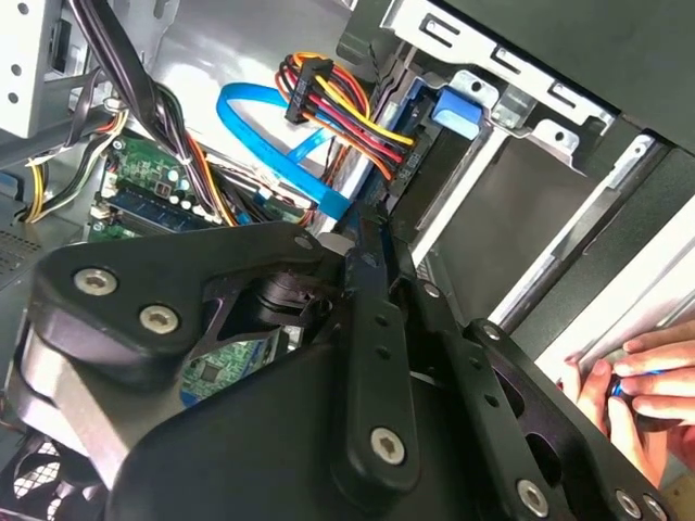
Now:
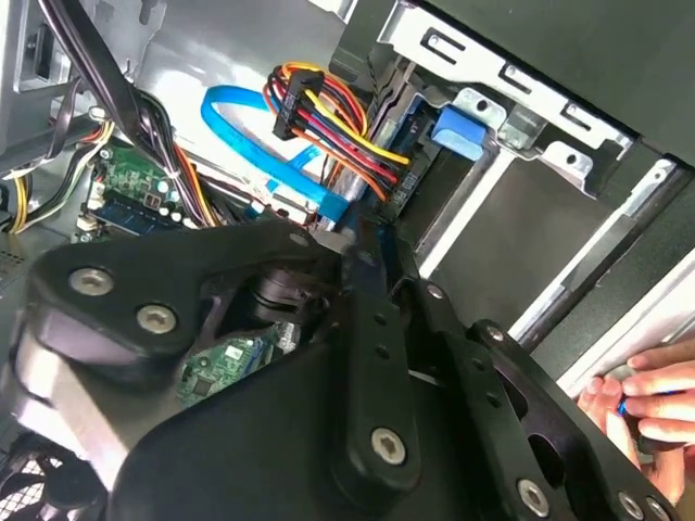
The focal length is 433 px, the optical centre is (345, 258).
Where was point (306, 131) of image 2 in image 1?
[317, 115]
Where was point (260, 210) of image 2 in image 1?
[267, 196]
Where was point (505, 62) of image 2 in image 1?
[496, 45]
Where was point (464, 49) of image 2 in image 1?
[458, 33]
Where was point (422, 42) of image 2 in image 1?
[421, 27]
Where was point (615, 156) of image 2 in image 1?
[598, 132]
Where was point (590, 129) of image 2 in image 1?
[575, 107]
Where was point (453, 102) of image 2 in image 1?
[450, 83]
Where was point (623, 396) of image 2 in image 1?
[616, 376]
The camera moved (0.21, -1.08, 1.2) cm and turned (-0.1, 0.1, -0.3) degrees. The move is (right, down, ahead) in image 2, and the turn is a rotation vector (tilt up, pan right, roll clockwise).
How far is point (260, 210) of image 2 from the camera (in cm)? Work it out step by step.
Same point in image 1: (267, 196)
Lens distortion: small
Corrected for the turn = (267, 196) rotated by (0.1, -0.1, 0.3) degrees = (267, 195)
Disparity in y = 195 - 210 = -15 px
Pixels from centre = 195 - 258 = -63 px
Depth = (focal length · move down - pixels from centre · move ahead) / disparity = (433 · (-1.08) - (-63) · 1.2) / (-15) = (-467.64 - (-75.6)) / (-15) = -392.04 / (-15) = 26.1 cm
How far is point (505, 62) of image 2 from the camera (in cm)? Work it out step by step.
Same point in image 1: (496, 45)
Lens distortion: small
Corrected for the turn = (496, 45) rotated by (0.1, -0.1, 0.3) degrees = (496, 45)
Disparity in y = 45 - 62 = -17 px
Pixels from centre = 45 - 258 = -213 px
Depth = (focal length · move down - pixels from centre · move ahead) / disparity = (433 · (-1.08) - (-213) · 1.2) / (-17) = (-467.64 - (-255.6)) / (-17) = -212.04 / (-17) = 12.5 cm
